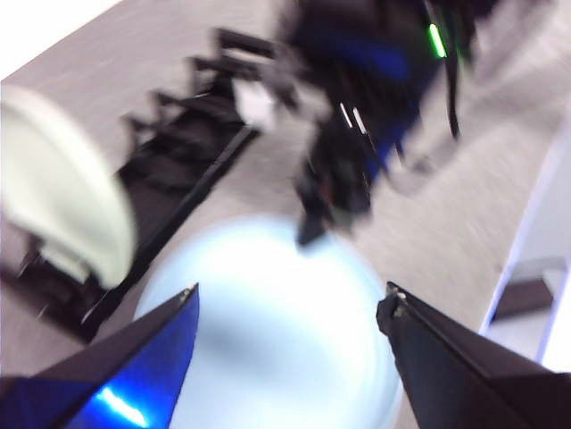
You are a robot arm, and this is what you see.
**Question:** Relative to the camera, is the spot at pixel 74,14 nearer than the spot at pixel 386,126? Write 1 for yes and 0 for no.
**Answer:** 0

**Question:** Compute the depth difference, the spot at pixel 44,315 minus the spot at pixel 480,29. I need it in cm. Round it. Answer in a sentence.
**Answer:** The gap is 13 centimetres.

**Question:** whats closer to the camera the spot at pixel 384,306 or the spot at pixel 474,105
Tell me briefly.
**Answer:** Going with the spot at pixel 384,306.

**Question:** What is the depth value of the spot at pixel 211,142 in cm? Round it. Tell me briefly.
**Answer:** Approximately 50 centimetres.

